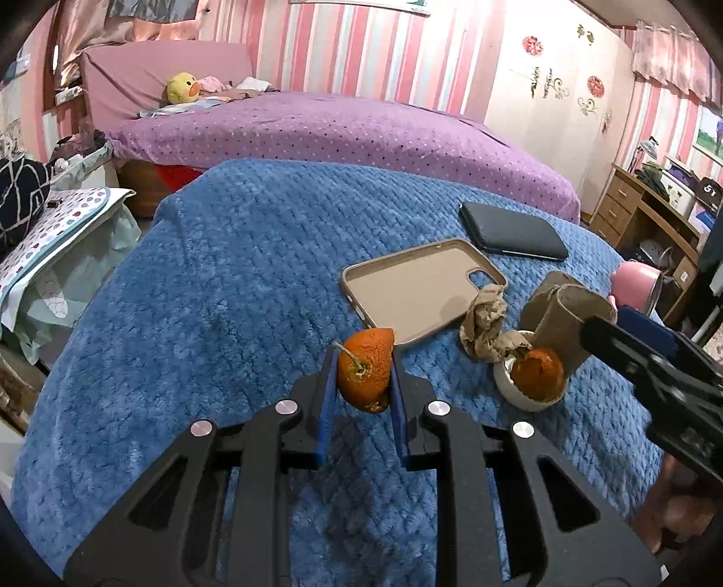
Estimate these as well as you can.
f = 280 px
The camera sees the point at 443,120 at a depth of 1365 mm.
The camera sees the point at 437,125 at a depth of 1090 mm.
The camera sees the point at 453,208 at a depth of 318 mm.
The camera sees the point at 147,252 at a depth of 191 mm.
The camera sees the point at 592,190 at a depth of 1952 mm.
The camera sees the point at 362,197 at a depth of 299 mm.
